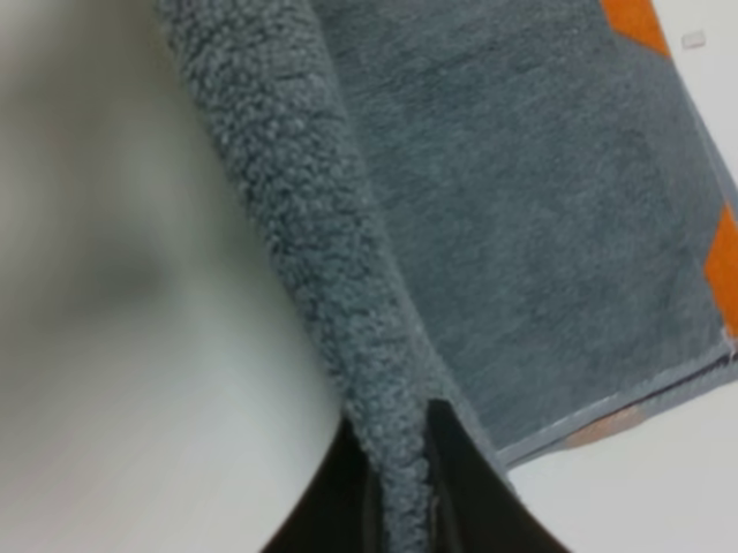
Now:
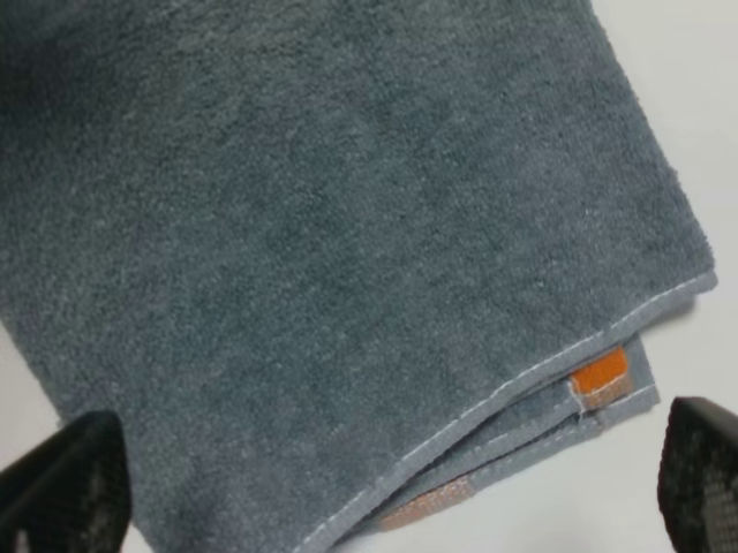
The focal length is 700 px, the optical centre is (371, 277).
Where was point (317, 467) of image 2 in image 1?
[516, 389]
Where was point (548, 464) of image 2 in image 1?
[705, 398]
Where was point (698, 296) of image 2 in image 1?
out of view
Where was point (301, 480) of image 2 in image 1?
[504, 399]
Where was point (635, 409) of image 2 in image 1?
out of view
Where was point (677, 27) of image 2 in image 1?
out of view
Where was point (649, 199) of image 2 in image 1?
out of view
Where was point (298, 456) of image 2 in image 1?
[501, 380]
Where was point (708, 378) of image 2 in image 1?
out of view
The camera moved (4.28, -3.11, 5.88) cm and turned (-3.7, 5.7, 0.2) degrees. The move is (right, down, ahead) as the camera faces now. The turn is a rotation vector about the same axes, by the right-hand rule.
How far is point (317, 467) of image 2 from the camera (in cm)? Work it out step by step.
Same point in image 1: (516, 389)
Lens distortion: small
Without the rotation = (516, 389) rotated by (3.7, -5.7, -0.2) degrees = (444, 341)
Shift in x = 444 - 317 = 127 px
Pixels from centre = 444 - 371 = 73 px
Depth = (focal length · move right - pixels from centre · move ahead) / shift = (700 · 4.28 - 73 · 5.88) / 127 = (2996 - 429.24) / 127 = 2566.76 / 127 = 20.2 cm
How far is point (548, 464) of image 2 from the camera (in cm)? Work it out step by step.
Same point in image 1: (705, 398)
Lens distortion: small
Without the rotation = (705, 398) rotated by (3.7, -5.7, -0.2) degrees = (621, 347)
Shift in y = 347 - 464 = -117 px
Pixels from centre = 347 - 277 = 70 px
Depth = (focal length · move down - pixels from centre · move ahead) / shift = (700 · (-3.11) - 70 · 5.88) / (-117) = (-2177 - 411.6) / (-117) = -2588.6 / (-117) = 22.1 cm
